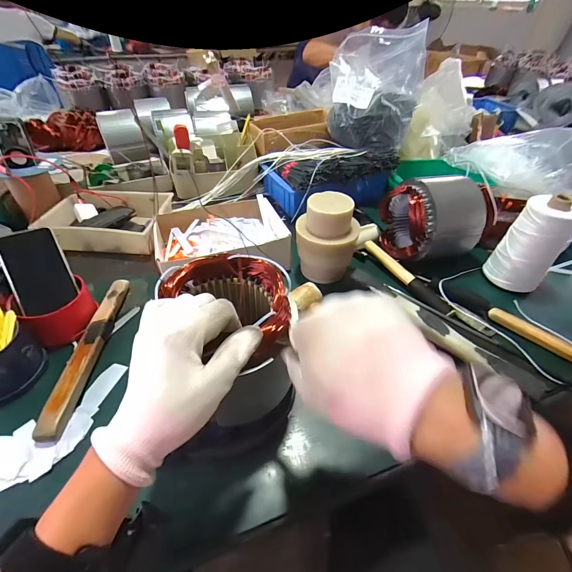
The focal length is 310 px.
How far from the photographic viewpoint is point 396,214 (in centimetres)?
63.0

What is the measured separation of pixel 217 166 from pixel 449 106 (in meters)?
0.743

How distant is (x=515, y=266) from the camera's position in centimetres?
53.9

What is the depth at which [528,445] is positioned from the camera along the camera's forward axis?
0.510 ft

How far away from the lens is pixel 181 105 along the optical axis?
4.202 feet

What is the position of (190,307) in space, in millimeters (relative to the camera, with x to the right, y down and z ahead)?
(-80, 18, 257)

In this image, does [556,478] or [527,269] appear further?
[527,269]

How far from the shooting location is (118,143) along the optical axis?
0.904 metres

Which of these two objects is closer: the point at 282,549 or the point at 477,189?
the point at 477,189

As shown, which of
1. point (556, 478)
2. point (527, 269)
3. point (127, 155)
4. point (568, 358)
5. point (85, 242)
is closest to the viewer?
point (556, 478)

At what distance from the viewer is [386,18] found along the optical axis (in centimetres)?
161.3

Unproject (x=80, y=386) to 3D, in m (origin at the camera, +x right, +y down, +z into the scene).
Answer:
(-0.277, 0.135, 0.410)

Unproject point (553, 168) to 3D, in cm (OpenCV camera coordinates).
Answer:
(63.8, -27.9, 72.7)

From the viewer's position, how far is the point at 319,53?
174.3 centimetres

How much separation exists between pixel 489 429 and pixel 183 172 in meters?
0.835

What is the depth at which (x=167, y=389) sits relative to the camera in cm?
21.3

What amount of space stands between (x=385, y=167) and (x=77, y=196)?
0.738 metres

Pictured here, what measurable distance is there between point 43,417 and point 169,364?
0.278m

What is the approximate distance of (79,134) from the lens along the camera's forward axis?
1066 mm

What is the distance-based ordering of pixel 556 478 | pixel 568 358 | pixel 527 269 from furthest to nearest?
pixel 527 269 → pixel 568 358 → pixel 556 478

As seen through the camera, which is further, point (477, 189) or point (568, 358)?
point (477, 189)

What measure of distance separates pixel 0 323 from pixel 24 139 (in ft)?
1.470

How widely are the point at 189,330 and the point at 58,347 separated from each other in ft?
1.241
